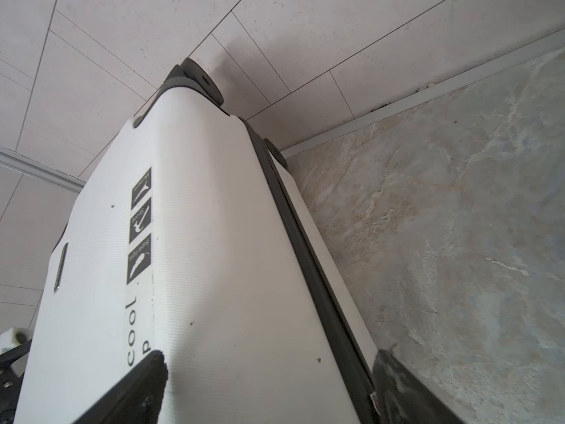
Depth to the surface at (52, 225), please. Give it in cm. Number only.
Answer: 62.2
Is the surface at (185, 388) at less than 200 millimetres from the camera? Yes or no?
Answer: Yes
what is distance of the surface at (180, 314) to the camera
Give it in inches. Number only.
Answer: 4.1
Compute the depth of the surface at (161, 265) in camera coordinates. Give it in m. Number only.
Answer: 0.118
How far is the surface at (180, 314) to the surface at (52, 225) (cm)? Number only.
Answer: 79.9
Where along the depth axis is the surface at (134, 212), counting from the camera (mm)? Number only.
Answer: 160
